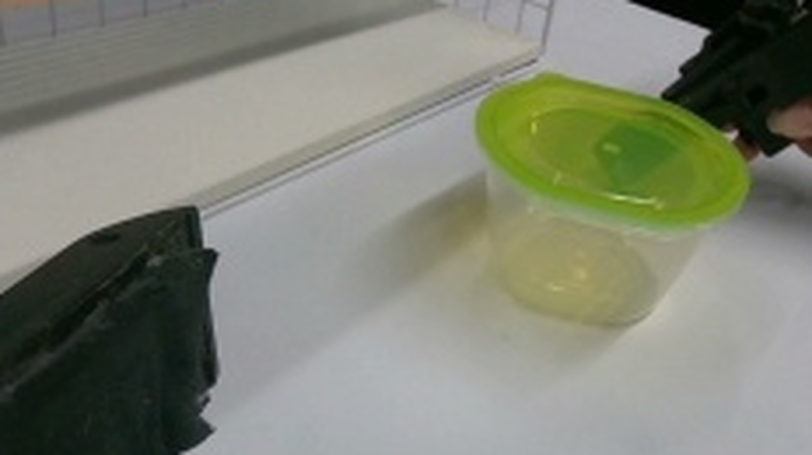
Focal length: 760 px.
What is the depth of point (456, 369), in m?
0.26
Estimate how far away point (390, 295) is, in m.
0.29
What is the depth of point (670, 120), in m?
0.32
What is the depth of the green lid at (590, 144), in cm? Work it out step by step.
Real size ≈ 10.1 cm
Opposite edges: (482, 111), (742, 192)
Size in pixels = √((742 − 482)² + (192 − 111)²) = 272 px
Depth = focal length × real size / size in pixels = 760 × 10.1 / 272 = 28.2 cm
